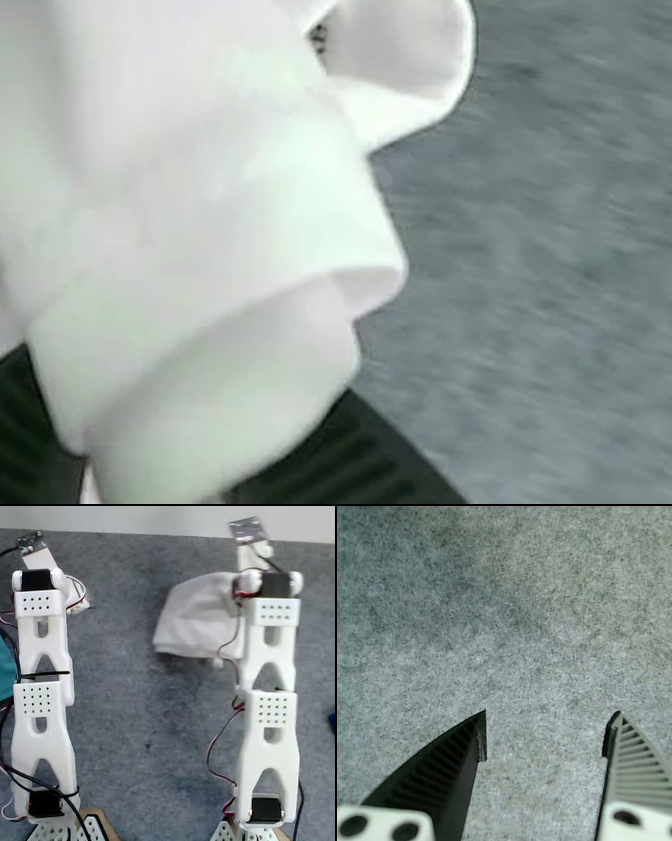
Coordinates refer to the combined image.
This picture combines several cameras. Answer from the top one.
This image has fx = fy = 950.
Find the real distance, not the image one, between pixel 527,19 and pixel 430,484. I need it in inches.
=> 5.9 in
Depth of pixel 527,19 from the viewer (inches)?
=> 8.7 in
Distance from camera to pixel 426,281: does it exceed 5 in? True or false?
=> true
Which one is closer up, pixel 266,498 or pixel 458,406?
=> pixel 266,498
